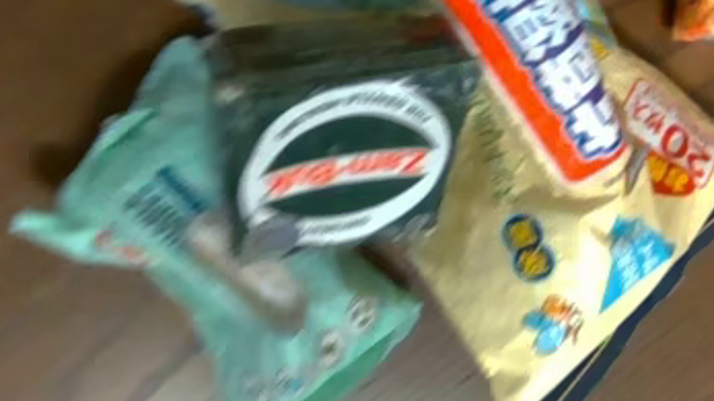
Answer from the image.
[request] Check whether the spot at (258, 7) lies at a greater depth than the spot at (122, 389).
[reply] no
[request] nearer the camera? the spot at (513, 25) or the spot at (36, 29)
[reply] the spot at (513, 25)
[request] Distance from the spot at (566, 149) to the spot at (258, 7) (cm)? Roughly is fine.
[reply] 9 centimeters
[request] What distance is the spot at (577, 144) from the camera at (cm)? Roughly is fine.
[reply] 18 centimeters
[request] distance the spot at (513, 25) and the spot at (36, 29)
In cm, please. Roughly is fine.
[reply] 15 centimeters
